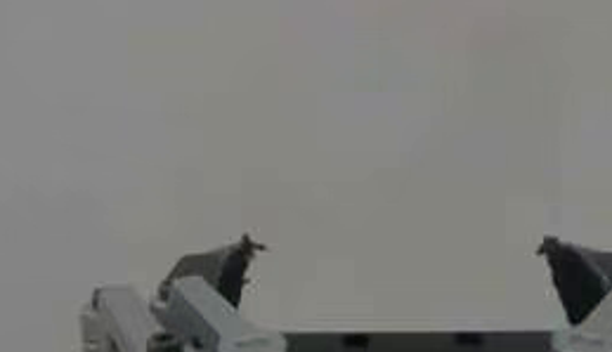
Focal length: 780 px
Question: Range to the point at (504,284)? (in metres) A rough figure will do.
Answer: 0.66 m

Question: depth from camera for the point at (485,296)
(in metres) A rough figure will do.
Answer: 0.66 m

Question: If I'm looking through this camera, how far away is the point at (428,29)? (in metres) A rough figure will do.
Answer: 0.67 m

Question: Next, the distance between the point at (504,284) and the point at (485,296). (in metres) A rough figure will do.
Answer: 0.02 m

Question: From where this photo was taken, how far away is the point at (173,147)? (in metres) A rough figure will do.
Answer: 0.67 m

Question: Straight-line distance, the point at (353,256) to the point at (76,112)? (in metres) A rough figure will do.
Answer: 0.27 m

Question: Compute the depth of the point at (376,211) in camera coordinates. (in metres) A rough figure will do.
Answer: 0.67 m

